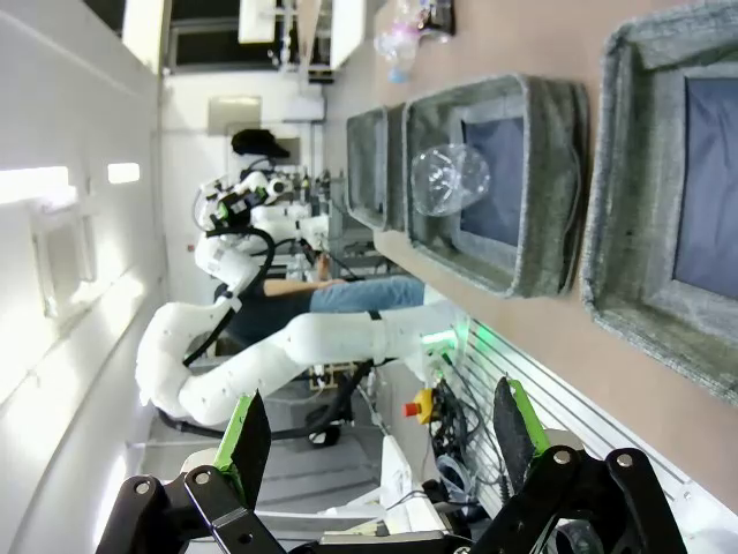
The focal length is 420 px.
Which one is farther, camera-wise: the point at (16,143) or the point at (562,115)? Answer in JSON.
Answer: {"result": "point at (16,143)"}
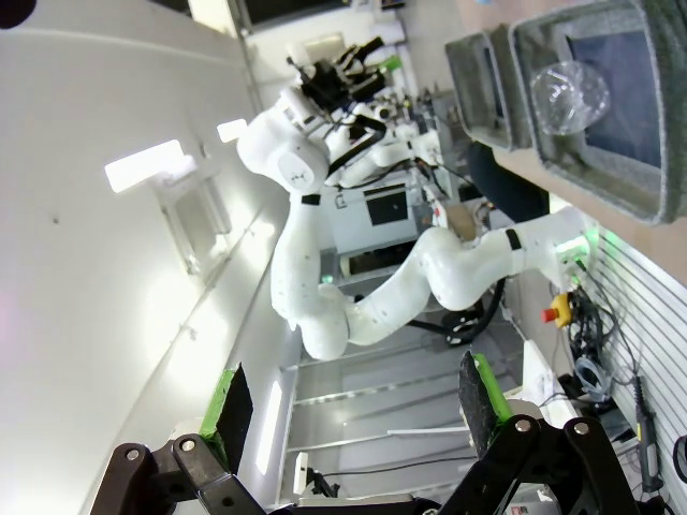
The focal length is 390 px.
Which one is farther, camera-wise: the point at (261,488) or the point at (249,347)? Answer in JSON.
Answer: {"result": "point at (249,347)"}
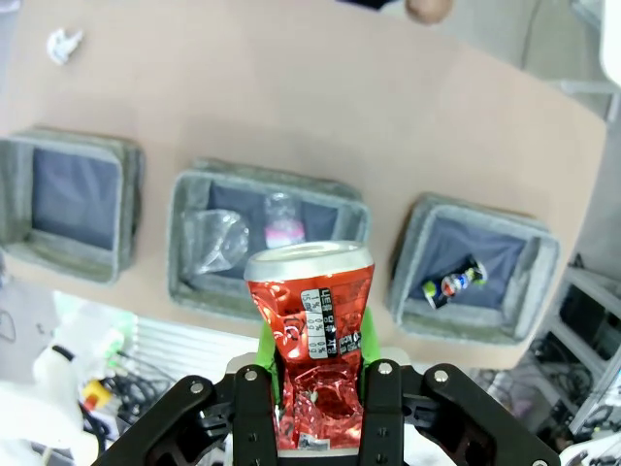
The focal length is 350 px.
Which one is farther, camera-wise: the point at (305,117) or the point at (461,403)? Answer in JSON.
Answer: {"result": "point at (305,117)"}
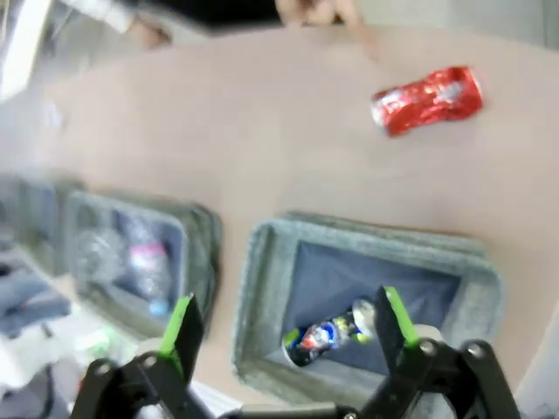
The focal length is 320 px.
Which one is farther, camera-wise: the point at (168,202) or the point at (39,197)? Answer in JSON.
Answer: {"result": "point at (39,197)"}
